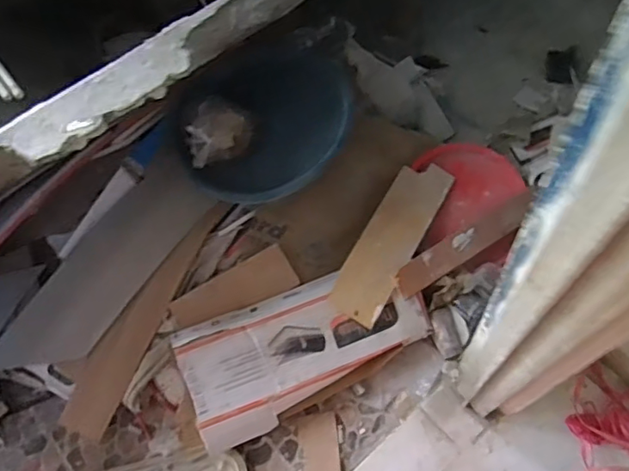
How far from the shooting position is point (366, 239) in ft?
3.828

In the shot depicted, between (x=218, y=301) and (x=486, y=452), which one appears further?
(x=218, y=301)

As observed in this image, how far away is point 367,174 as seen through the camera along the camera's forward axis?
120.9 centimetres

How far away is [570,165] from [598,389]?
0.875m

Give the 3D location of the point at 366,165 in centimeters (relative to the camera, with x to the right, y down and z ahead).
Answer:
(12.0, -15.6, 121.4)

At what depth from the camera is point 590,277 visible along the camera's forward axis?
0.378m

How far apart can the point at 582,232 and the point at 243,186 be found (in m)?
0.855

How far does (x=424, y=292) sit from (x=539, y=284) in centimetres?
68.8

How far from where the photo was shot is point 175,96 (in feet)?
4.028

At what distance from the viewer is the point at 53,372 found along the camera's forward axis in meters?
1.190

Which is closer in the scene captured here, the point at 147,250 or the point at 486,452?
the point at 486,452

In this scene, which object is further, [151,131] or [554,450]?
[151,131]

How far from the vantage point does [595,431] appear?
3.301ft

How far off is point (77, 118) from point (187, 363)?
484 millimetres

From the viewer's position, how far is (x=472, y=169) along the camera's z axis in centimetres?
124.0

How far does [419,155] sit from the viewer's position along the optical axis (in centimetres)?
124.3

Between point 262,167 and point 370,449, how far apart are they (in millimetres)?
621

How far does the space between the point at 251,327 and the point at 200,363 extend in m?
0.119

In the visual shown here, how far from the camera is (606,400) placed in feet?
3.479

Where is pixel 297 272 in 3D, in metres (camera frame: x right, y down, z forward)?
(-0.031, 0.081, 1.191)

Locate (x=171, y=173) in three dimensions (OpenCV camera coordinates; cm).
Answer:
(-28.9, -12.9, 119.1)
